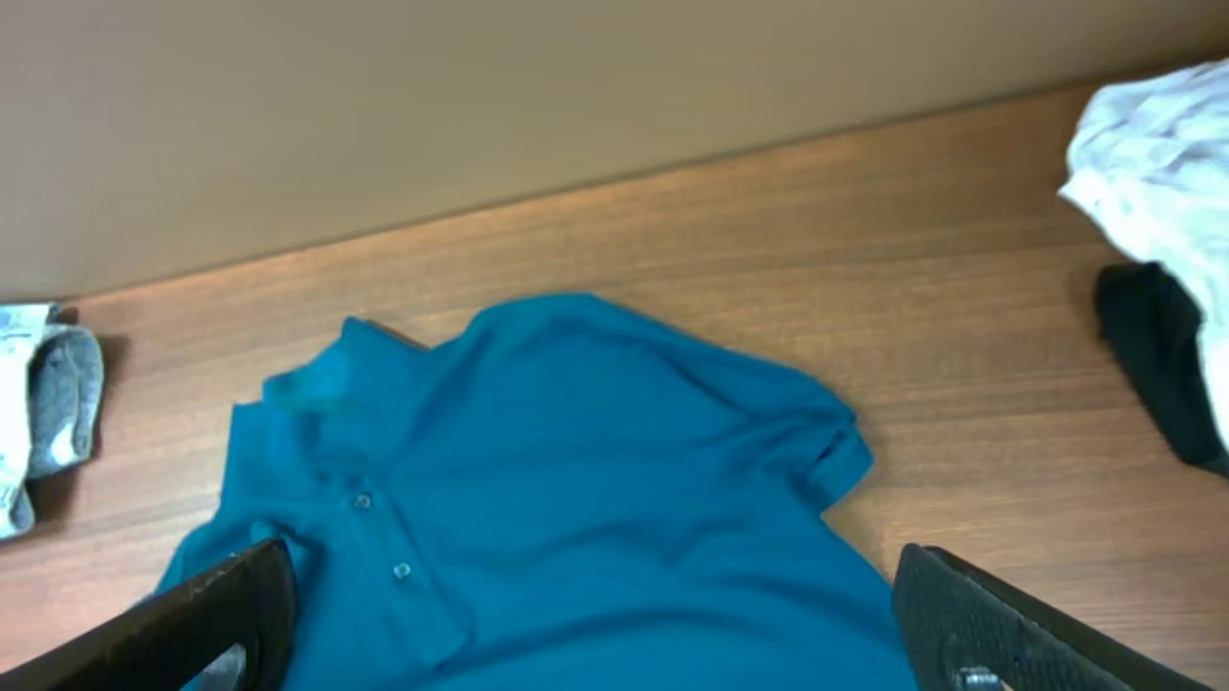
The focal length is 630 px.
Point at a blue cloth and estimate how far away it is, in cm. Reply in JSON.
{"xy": [544, 488], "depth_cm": 43.5}
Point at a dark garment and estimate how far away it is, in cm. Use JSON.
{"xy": [1145, 308], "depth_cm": 39.1}
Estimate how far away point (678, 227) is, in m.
0.51
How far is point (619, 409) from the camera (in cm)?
44.3
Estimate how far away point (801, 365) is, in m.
0.44
